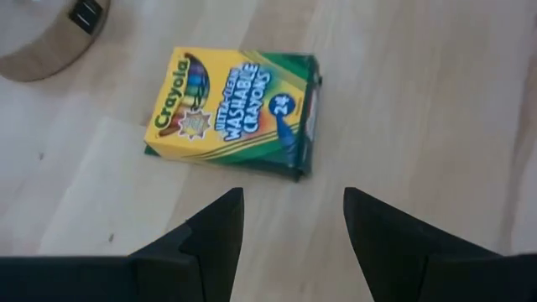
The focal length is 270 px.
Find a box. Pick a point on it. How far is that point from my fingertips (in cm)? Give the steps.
Where the fingertips would meet: pixel (295, 201), depth ≈ 11.0 cm
Box: pixel (233, 117), depth ≈ 16.4 cm
Forward = object depth - fingertip depth = 16.4 - 11.0 = 5.4 cm
Right of the fingertips ≈ -3.2 cm
Down from the fingertips ≈ -4.1 cm
Straight-line distance = √(forward² + right² + down²) = √(5.4² + (-3.2)² + (-4.1)²) = 7.5 cm
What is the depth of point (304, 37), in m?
0.200
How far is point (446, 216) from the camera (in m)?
0.150
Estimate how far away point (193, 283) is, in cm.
5.7
